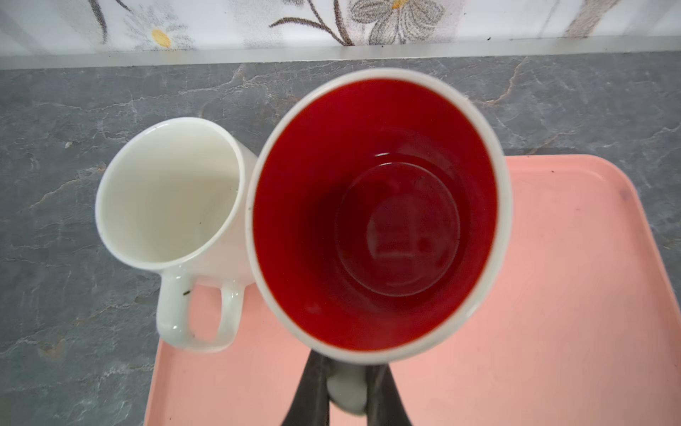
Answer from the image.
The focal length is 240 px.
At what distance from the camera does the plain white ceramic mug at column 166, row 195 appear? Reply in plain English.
Around 0.156m.
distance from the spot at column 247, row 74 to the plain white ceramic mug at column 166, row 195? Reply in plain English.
Straight line: 0.170m.
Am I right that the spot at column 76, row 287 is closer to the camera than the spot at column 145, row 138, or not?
no
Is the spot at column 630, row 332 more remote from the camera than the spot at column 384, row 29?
no
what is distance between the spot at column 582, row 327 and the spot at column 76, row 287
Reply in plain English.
About 0.412m apart.
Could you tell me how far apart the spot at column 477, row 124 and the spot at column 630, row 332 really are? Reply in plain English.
The distance is about 0.232m.
